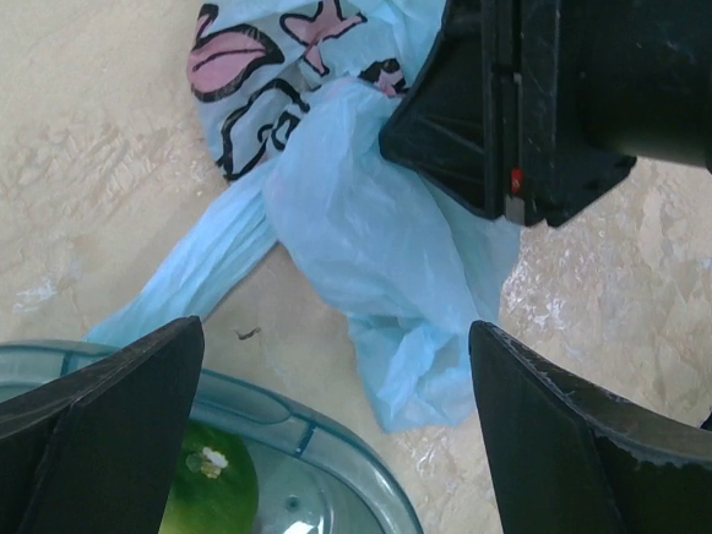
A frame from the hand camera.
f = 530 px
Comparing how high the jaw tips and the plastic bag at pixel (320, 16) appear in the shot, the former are lower.
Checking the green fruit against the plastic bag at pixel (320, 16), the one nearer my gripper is the green fruit.
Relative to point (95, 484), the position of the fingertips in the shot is higher.
